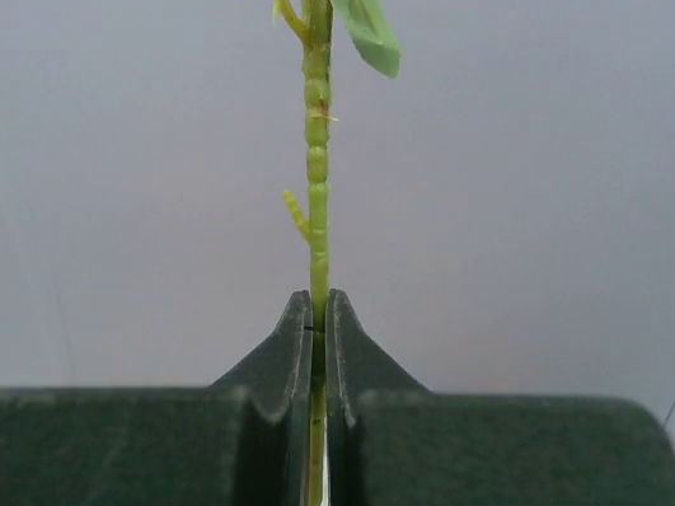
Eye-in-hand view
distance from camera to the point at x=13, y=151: 0.510 m
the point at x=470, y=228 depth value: 0.539 m
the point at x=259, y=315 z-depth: 0.611 m
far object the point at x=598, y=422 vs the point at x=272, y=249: the point at x=272, y=249
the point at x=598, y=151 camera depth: 0.489 m
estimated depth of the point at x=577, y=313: 0.591 m
